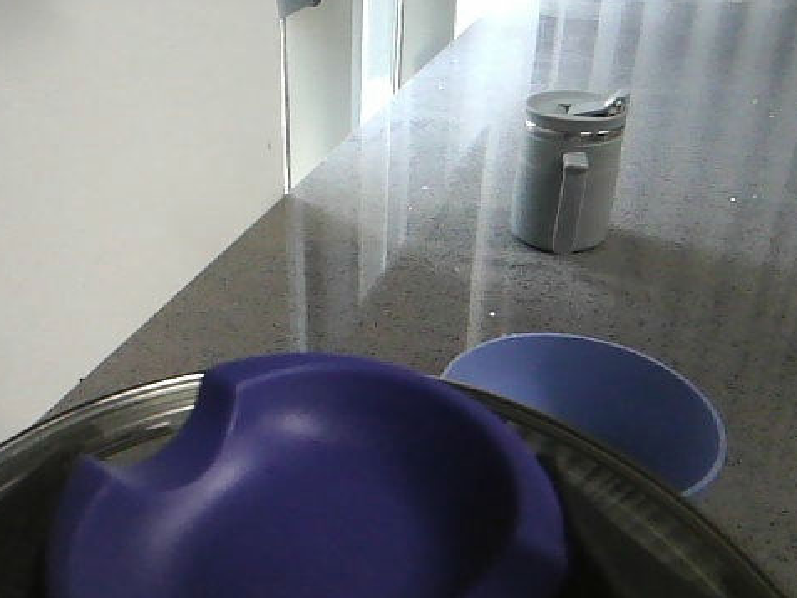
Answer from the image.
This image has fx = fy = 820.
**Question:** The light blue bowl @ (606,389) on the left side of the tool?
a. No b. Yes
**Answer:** a. No

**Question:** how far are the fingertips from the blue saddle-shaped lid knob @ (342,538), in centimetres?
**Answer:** 2.0 centimetres

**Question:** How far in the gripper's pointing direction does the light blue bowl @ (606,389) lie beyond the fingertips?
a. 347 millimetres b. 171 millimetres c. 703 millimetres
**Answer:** a. 347 millimetres

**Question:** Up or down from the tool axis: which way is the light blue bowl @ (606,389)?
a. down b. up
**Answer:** a. down

